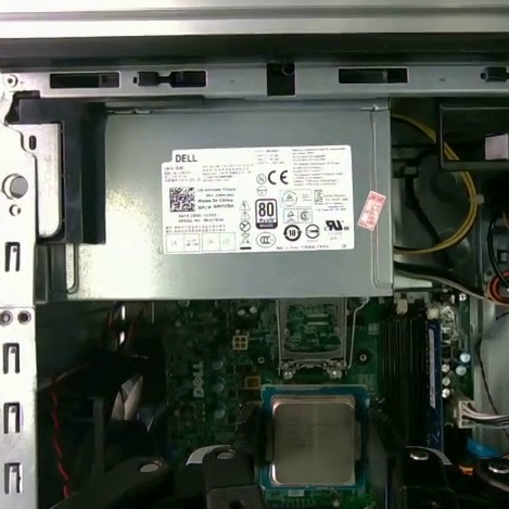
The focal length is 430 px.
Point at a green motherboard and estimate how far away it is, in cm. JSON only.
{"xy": [214, 367], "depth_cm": 30.8}
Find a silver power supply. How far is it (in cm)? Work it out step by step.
Position in the image: (245, 200)
Opposite edges: (107, 203), (388, 198)
Apparent span = √((388 − 107)² + (203 − 198)²) = 281 px
Real span ≈ 11.5 cm
Distance from the camera = focal length × real span / apparent span = 430 × 11.5 / 281 = 17.6 cm
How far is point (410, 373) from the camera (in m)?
0.312
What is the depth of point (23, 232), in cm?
16.1
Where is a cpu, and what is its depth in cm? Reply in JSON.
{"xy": [313, 440], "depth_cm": 15.1}
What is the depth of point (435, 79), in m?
0.167
